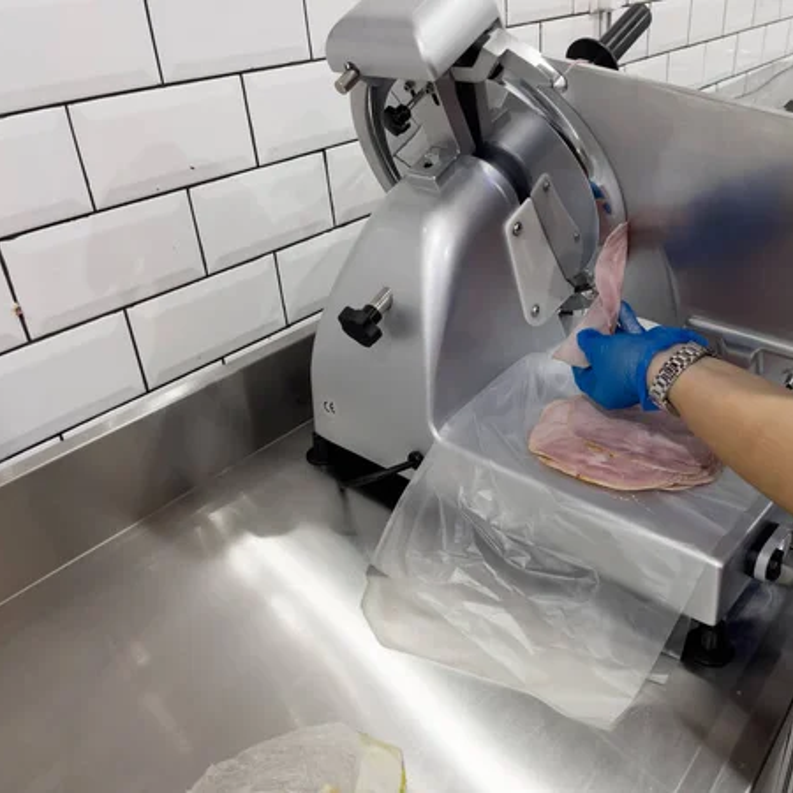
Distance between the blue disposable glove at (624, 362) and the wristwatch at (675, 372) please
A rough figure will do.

~6 cm.

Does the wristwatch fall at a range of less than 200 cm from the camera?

Yes.

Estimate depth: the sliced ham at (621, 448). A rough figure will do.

~108 cm.

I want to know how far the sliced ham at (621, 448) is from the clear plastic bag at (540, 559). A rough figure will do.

~13 cm.

